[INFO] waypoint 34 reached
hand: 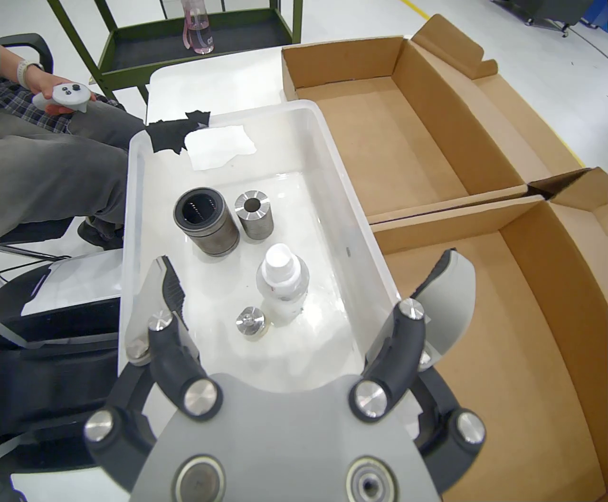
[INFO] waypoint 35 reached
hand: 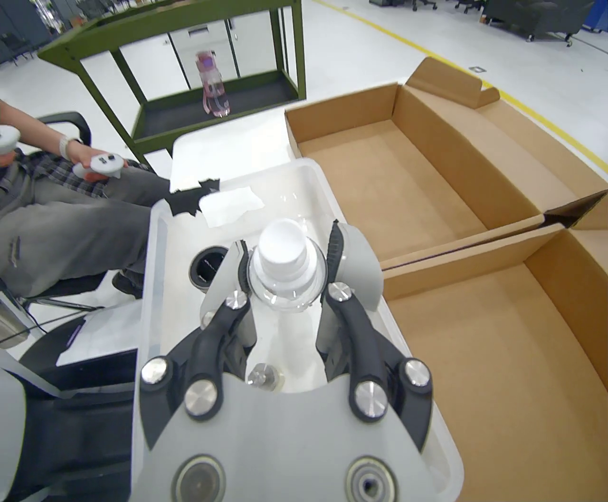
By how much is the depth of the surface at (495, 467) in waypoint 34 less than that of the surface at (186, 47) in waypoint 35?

1348 millimetres

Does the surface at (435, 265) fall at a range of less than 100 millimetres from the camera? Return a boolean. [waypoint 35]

false

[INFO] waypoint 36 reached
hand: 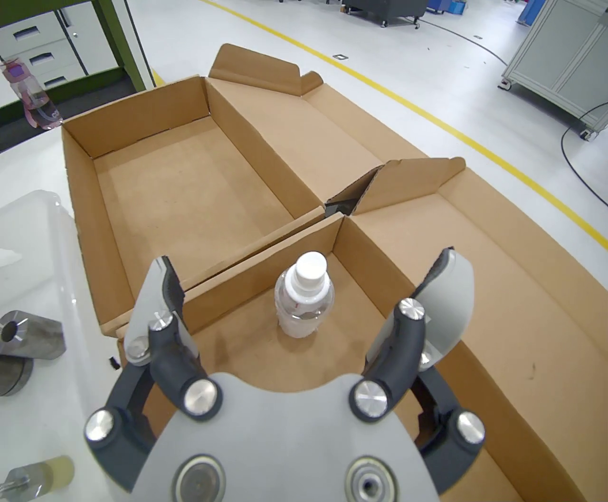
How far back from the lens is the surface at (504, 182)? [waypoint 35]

248 millimetres

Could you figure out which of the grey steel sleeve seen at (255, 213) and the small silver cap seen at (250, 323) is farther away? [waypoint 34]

the grey steel sleeve

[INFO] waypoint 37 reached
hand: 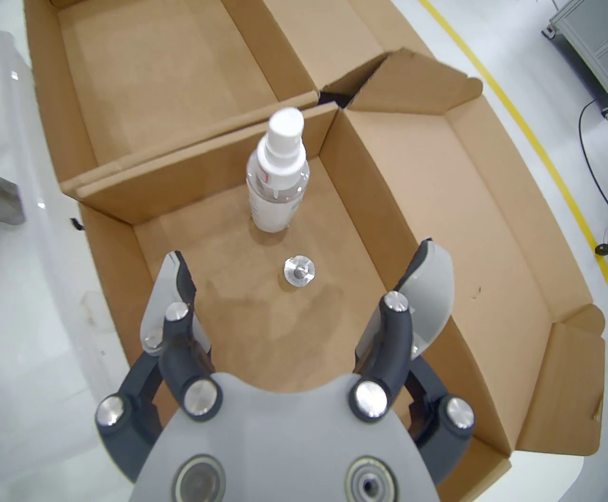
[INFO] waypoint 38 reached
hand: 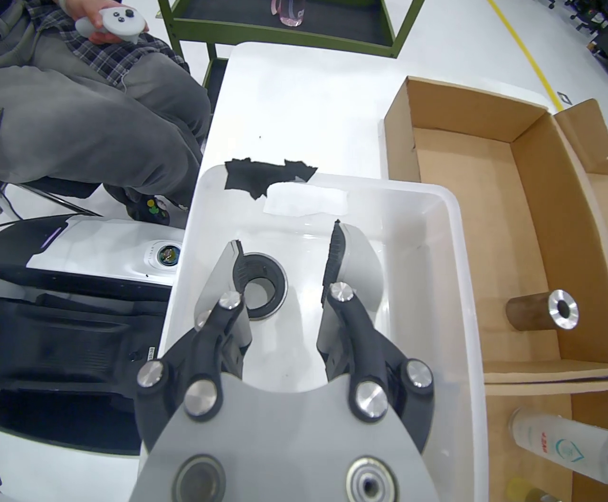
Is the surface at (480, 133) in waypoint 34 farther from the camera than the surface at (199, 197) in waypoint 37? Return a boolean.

true

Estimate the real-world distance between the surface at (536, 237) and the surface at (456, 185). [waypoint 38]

128 millimetres

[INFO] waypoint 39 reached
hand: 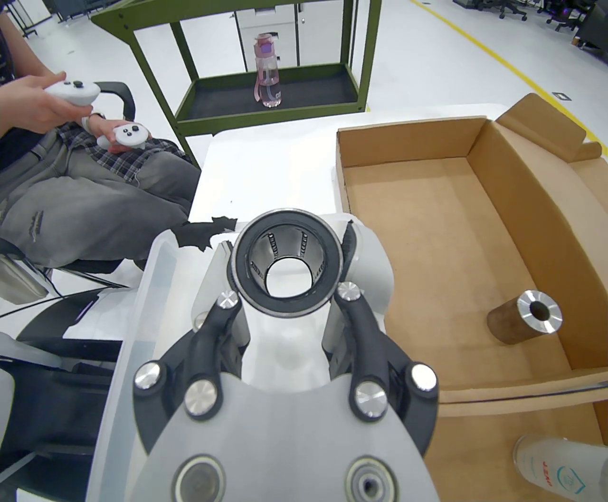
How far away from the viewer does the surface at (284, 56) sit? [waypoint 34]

344 millimetres

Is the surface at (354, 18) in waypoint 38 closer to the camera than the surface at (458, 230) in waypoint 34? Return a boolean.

false

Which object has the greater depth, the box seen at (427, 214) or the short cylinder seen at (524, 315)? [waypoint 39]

the box

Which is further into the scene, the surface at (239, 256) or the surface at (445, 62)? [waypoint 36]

the surface at (445, 62)

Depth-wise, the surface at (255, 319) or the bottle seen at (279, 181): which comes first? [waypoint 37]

the bottle seen at (279, 181)

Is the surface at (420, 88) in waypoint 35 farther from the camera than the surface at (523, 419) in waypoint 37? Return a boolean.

true

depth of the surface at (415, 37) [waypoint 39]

2119 millimetres

